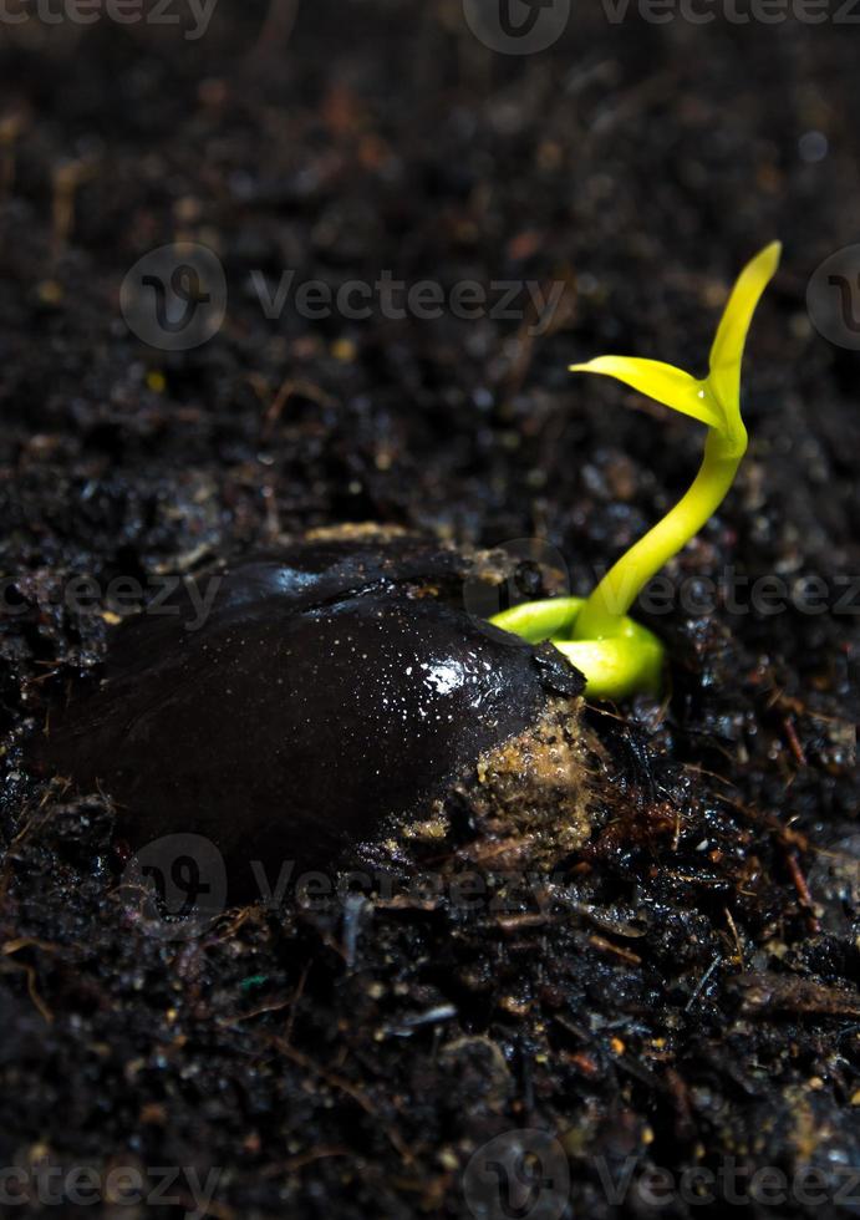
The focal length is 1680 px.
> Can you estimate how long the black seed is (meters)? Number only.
0.020
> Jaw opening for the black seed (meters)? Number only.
0.011
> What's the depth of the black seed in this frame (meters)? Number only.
0.062
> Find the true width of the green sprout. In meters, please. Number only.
0.008
